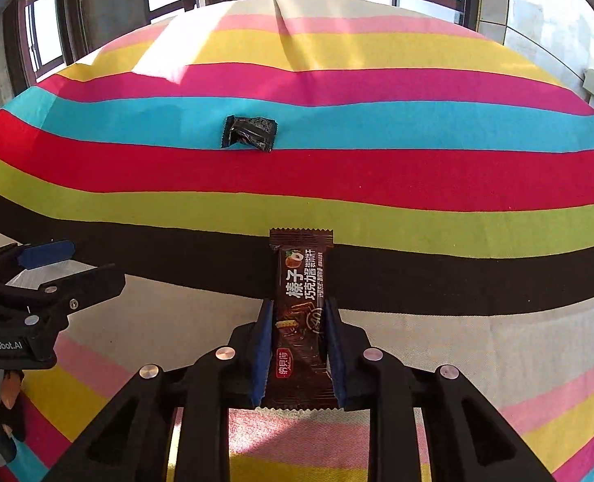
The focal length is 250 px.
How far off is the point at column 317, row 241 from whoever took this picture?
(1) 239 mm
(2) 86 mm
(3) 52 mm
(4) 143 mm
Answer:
(4)
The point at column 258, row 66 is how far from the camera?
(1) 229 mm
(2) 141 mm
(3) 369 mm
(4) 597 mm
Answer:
(1)
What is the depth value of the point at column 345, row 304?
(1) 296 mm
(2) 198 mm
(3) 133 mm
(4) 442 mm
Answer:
(3)
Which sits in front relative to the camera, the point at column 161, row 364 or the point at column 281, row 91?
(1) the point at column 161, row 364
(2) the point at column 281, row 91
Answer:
(1)
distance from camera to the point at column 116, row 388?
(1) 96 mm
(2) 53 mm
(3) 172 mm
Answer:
(1)
